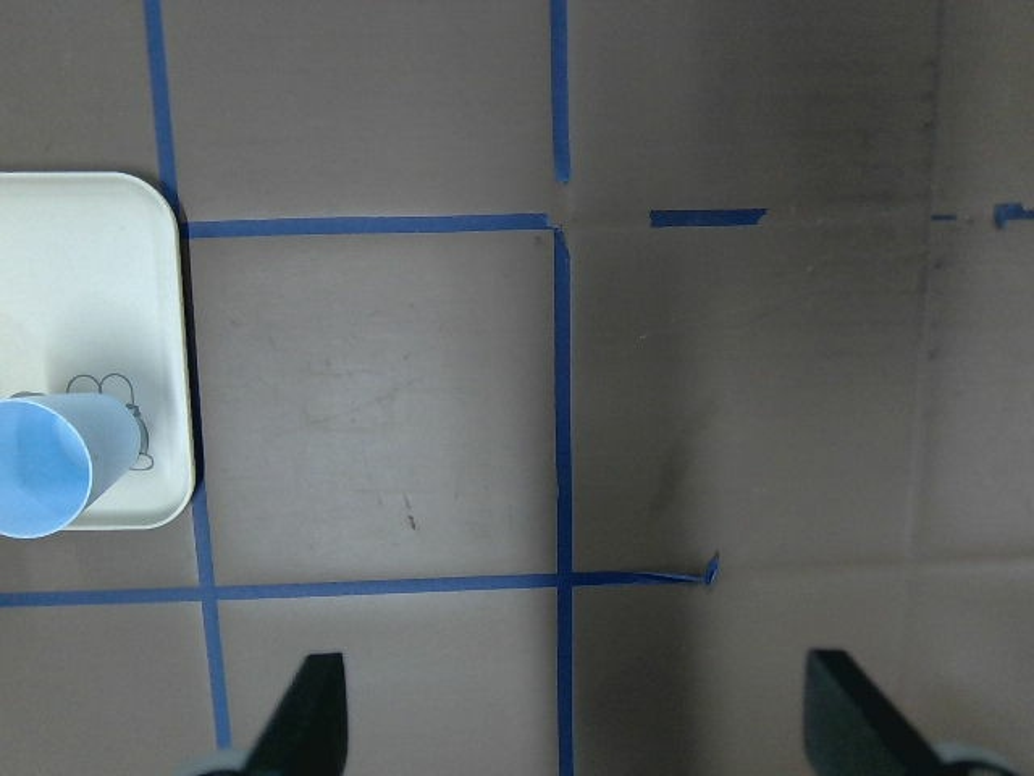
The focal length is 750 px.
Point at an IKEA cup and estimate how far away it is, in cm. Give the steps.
Position in the image: (49, 476)
Opposite edges: (70, 393), (70, 522)
Span in the image = 522 − 393 = 129 px
Actual span ≈ 7.6 cm
Distance from the camera = focal length × actual span / span in the image = 750 × 7.6 / 129 = 44.2 cm
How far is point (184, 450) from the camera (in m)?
0.478
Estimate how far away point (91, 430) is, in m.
0.411
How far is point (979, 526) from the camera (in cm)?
51.8
